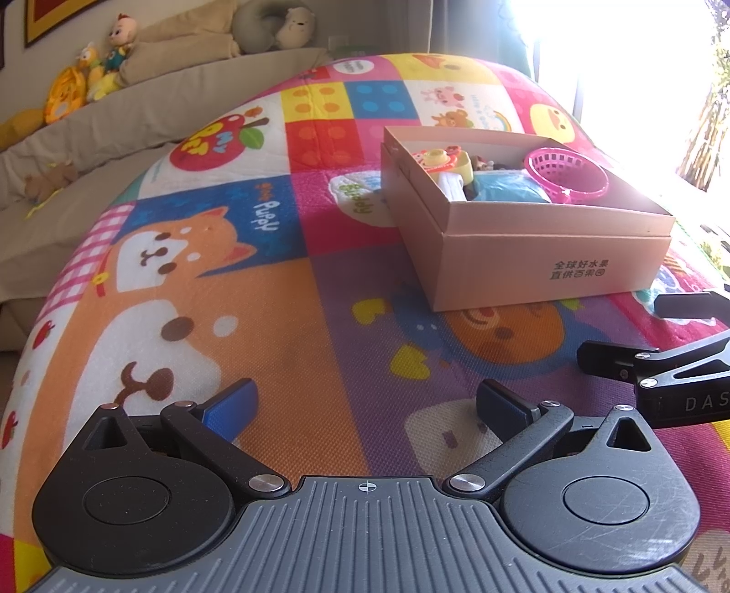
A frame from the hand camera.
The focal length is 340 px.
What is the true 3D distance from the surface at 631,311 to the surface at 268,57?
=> 121.6 cm.
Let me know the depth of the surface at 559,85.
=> 217.6 cm.
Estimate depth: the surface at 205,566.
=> 3.6 cm.
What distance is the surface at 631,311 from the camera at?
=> 19.2 cm.
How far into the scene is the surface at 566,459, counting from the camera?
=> 6.2 cm.
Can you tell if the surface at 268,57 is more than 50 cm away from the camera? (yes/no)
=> Yes.
